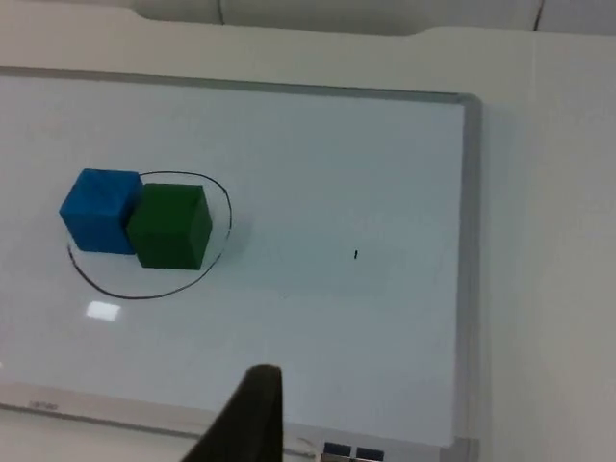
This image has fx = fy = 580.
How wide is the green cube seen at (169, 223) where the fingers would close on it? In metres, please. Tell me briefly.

That'd be about 0.071 m.

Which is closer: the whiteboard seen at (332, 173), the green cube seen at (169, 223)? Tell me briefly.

The green cube is the nearer one.

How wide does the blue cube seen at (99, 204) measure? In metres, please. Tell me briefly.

Close to 0.054 m.

